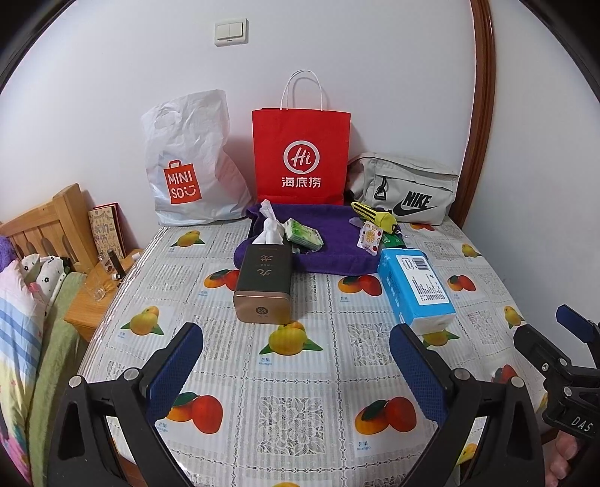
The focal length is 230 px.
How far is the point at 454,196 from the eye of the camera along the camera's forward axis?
566mm

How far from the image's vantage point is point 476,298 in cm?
37.6

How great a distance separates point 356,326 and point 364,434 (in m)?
0.170

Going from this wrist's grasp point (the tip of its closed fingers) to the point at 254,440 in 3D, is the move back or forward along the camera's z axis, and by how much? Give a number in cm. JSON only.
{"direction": "forward", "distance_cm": 7.4}

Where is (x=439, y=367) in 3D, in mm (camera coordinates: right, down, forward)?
(55, 42, 70)

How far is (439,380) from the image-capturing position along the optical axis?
6.3 cm

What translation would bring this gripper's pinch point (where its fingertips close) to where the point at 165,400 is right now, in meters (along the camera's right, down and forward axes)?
(-0.050, 0.019, -0.065)

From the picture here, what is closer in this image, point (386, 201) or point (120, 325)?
point (120, 325)

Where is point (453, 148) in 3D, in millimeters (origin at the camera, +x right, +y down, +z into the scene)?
(544, -389, 594)

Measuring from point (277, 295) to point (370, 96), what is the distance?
598 millimetres

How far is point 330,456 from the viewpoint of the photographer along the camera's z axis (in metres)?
0.190

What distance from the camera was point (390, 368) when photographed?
0.922 ft

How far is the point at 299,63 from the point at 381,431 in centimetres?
77.7

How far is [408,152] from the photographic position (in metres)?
0.615

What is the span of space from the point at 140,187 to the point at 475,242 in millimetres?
1202

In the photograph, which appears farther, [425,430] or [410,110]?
[410,110]

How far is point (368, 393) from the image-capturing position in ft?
0.837

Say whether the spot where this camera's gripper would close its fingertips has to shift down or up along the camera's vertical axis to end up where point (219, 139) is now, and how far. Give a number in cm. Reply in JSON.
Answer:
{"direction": "up", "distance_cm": 28.8}

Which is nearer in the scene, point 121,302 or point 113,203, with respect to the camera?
point 121,302

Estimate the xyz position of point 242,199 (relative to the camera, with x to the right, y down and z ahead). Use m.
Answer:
(-0.137, -0.151, 0.554)

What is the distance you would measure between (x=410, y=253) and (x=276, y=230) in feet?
0.844

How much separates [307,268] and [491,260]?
26.05 inches

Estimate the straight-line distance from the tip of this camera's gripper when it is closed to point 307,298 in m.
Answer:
0.257

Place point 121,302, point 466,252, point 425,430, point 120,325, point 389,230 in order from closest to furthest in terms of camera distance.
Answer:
point 425,430
point 120,325
point 121,302
point 389,230
point 466,252

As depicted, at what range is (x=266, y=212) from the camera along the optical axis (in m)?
0.502

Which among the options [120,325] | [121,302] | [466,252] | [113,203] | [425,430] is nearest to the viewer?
[425,430]

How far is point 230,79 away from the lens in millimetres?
460
